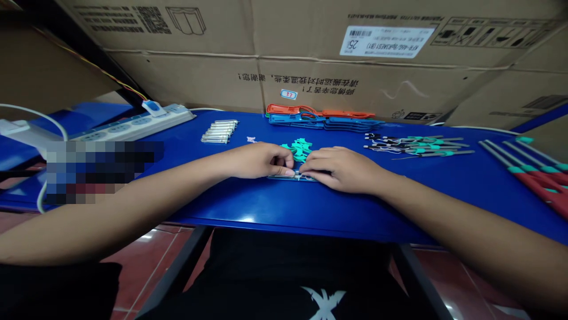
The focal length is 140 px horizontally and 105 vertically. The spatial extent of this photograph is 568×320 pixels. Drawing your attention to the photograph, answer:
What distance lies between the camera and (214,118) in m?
0.41

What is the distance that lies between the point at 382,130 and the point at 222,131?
42.6 centimetres

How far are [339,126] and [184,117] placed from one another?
1.373ft

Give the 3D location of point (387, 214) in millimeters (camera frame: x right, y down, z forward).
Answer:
(154, 111, 222)

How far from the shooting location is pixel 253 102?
40.9cm

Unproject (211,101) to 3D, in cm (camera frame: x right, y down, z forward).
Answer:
(-22.8, -22.7, 42.1)

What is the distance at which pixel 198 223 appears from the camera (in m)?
0.22

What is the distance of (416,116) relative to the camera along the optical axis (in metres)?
0.41

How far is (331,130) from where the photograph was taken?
0.38 m

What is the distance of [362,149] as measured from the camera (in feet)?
1.09

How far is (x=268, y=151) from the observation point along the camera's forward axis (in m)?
0.22

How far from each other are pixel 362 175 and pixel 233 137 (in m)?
0.30

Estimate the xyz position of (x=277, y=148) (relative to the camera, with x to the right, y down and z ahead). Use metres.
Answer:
(-0.018, -0.025, 0.234)

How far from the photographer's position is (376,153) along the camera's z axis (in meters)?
0.33

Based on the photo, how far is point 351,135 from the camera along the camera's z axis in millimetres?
373
